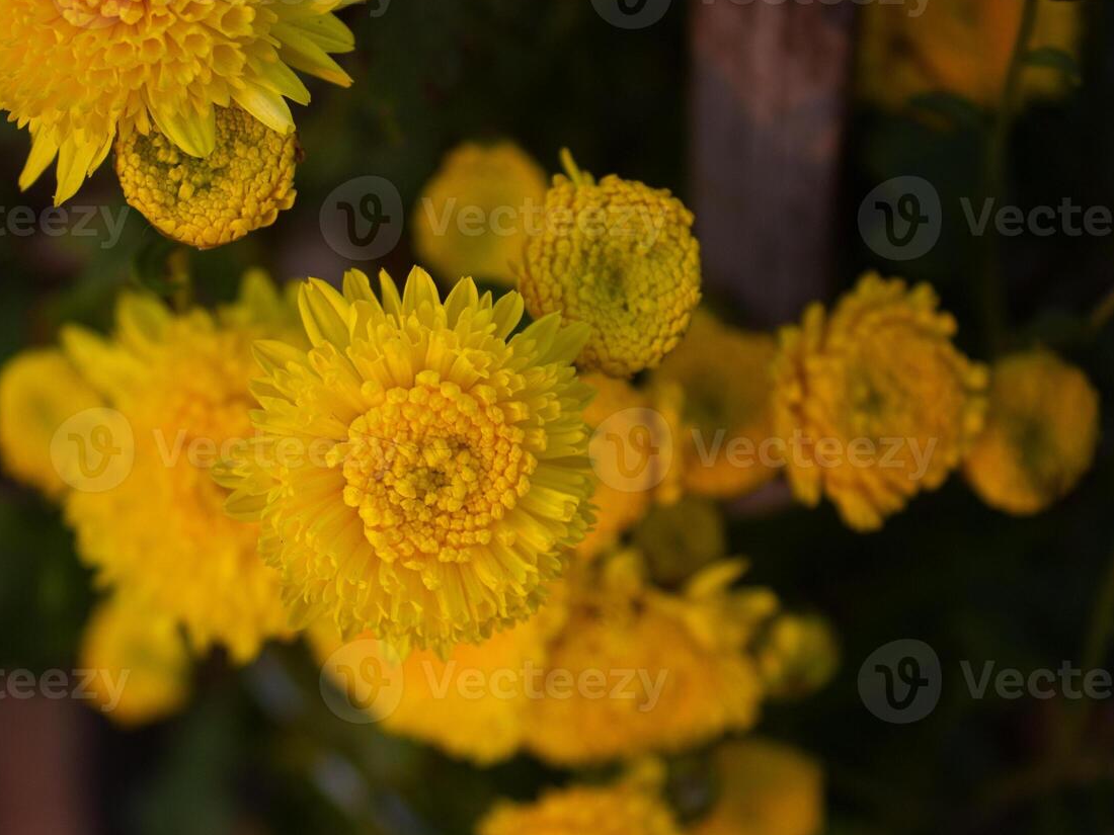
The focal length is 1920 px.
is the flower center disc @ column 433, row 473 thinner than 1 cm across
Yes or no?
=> no
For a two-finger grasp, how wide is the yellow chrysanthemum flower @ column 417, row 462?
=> The yellow chrysanthemum flower @ column 417, row 462: about 4.5 cm.
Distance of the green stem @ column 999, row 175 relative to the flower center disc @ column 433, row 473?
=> Around 9.2 cm, point to point.
